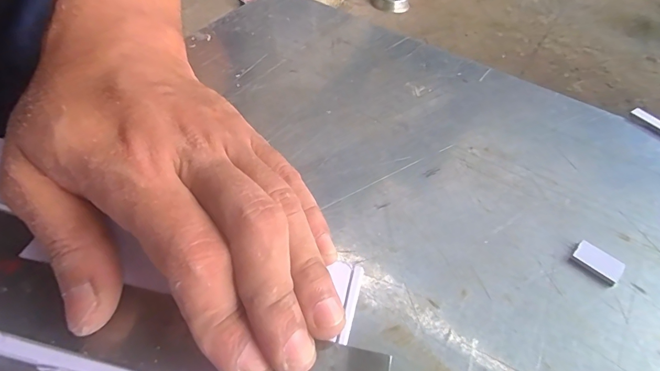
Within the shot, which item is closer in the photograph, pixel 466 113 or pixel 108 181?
pixel 108 181

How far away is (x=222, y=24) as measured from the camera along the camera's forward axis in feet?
0.907

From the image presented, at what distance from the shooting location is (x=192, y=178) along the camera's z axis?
0.135 metres

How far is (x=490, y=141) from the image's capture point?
0.723ft

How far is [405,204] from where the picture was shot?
18.5 cm

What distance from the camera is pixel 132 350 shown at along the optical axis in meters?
0.133

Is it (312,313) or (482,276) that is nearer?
(312,313)

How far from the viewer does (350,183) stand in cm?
19.1

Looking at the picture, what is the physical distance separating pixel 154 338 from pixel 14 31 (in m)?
0.395

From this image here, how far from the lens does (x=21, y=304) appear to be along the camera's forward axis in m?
0.140

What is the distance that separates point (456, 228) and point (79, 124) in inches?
6.09

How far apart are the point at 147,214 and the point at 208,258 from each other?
0.077 feet

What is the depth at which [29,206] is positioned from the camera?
138mm

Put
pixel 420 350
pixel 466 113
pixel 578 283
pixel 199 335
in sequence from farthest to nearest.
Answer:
1. pixel 466 113
2. pixel 578 283
3. pixel 420 350
4. pixel 199 335

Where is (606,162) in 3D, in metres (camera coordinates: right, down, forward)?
(0.151, -0.012, 0.212)

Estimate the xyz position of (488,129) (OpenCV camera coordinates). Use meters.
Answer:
(0.092, -0.033, 0.227)

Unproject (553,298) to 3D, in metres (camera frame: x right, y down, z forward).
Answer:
(0.091, 0.046, 0.158)

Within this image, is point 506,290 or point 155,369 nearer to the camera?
point 155,369

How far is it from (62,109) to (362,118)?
0.138m

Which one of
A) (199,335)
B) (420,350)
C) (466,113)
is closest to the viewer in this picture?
(199,335)

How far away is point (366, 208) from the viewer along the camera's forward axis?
7.18 inches

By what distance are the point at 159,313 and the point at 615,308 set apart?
0.581 ft
